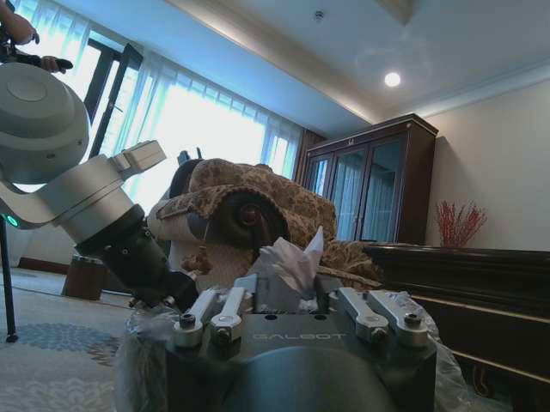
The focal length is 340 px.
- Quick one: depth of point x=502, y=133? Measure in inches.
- Measured from the camera, point x=502, y=133 is 111 in away.
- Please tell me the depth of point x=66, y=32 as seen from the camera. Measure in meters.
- From the lens, point x=66, y=32 is about 3.12 m away.
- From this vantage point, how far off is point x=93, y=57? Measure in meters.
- From the viewpoint of this photo, point x=93, y=57 is 3.39 m away.
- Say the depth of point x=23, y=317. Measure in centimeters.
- Point x=23, y=317 lies at roughly 142 cm from the camera.
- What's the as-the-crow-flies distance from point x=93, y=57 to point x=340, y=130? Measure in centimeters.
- Straight-line distance, point x=93, y=57 to point x=340, y=130: 289 cm.
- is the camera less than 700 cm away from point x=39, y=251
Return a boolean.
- True
